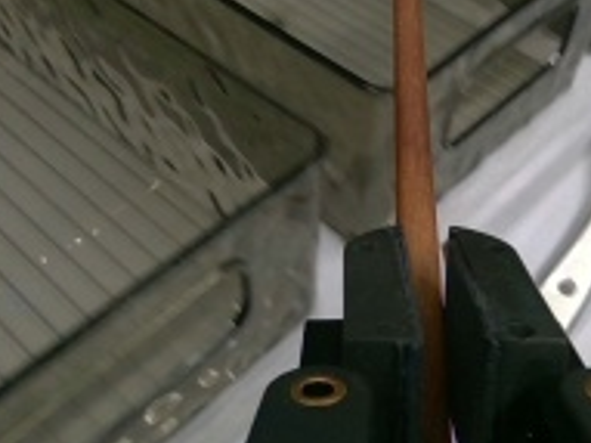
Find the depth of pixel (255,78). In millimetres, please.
About 227 mm.
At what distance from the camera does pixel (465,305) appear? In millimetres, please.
About 86 mm.
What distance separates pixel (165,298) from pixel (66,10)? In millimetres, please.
About 142 mm.
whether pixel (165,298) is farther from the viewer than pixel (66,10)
No.
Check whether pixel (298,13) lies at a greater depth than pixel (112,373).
Yes.
